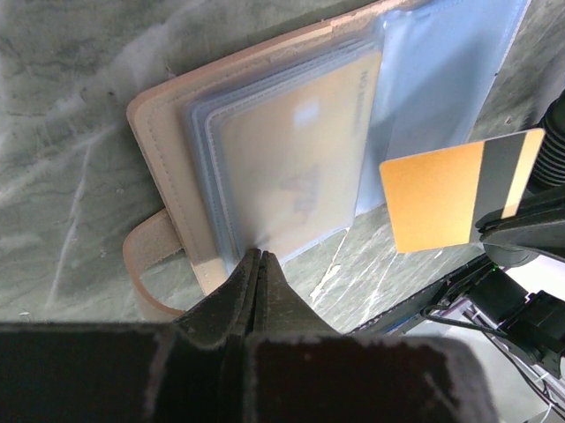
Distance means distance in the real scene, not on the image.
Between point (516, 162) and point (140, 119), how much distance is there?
138 mm

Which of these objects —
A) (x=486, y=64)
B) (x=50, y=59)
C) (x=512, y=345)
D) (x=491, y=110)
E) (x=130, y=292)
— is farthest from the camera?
(x=512, y=345)

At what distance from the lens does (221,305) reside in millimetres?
90

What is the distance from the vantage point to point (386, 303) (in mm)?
375

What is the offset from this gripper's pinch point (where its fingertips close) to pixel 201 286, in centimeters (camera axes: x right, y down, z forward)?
(-2.4, 1.1, 0.0)

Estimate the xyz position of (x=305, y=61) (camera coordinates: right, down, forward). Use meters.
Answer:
(0.006, -0.042, 0.105)

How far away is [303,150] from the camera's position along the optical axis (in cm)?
12.4

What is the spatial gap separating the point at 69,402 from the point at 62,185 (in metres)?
0.08

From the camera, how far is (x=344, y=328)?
34.7 centimetres

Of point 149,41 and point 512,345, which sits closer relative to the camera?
point 149,41

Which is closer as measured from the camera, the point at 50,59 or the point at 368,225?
the point at 50,59

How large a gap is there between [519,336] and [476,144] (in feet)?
1.49

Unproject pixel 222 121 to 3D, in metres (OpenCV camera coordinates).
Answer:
(-0.016, -0.024, 0.100)

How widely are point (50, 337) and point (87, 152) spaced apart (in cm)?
6.9

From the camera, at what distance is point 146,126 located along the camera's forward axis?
0.09m

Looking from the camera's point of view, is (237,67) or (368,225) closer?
(237,67)

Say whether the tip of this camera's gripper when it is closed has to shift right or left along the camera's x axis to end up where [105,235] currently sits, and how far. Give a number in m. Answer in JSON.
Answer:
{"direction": "left", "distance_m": 0.044}

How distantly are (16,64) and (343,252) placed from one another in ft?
0.61

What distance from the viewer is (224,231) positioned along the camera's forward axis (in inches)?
5.12

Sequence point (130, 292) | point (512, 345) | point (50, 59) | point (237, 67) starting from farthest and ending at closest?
point (512, 345) > point (130, 292) > point (237, 67) > point (50, 59)

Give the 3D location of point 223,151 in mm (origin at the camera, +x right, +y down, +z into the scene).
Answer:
(-16, -17, 106)

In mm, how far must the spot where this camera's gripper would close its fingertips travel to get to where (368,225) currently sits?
93

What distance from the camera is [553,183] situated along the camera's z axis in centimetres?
25.0

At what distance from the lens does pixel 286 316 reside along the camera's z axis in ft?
0.27

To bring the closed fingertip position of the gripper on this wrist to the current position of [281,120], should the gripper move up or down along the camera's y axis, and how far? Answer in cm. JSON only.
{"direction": "up", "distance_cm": 4.5}

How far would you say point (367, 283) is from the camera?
0.967 feet
